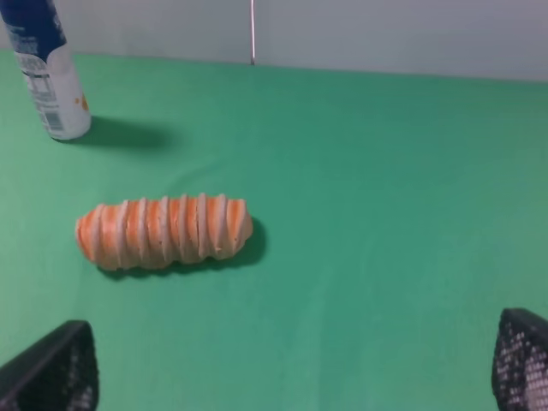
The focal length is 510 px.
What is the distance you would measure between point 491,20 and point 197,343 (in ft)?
1.72

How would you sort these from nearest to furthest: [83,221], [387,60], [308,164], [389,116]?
1. [83,221]
2. [308,164]
3. [389,116]
4. [387,60]

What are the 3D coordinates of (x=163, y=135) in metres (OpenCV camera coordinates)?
(-0.123, -0.084, 0.586)

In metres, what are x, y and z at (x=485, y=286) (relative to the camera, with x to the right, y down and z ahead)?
(0.179, 0.064, 0.435)

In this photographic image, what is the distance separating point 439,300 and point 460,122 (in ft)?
0.89

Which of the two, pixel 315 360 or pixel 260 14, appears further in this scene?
pixel 260 14

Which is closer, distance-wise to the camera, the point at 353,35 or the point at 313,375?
the point at 313,375

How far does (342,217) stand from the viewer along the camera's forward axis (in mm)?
493

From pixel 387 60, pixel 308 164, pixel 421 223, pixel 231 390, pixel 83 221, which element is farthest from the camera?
pixel 387 60

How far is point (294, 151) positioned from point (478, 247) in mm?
214

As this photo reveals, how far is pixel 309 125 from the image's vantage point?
60.3 centimetres

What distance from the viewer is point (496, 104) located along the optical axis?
637mm

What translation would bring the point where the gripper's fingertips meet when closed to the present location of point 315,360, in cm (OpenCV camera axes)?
(2.8, 8.1, 26.1)

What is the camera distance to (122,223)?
0.42 m

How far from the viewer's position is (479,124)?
0.61 metres

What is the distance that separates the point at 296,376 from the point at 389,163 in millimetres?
271

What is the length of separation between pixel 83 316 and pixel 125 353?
51 millimetres

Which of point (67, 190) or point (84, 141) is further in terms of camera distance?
point (84, 141)

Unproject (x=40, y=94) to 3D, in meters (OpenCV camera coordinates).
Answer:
(-0.238, -0.118, 0.537)

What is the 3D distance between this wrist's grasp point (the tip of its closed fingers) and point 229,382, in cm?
26.8

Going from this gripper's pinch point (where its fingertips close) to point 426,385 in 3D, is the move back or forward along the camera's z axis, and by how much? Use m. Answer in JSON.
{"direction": "forward", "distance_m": 0.250}

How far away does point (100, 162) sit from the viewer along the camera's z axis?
551 mm

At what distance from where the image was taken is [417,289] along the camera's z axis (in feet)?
1.41

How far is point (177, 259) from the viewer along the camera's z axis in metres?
0.44

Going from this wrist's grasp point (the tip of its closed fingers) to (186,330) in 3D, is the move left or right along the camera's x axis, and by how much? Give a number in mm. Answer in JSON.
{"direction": "left", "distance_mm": 71}

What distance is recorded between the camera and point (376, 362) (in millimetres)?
382

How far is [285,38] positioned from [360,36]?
0.314ft
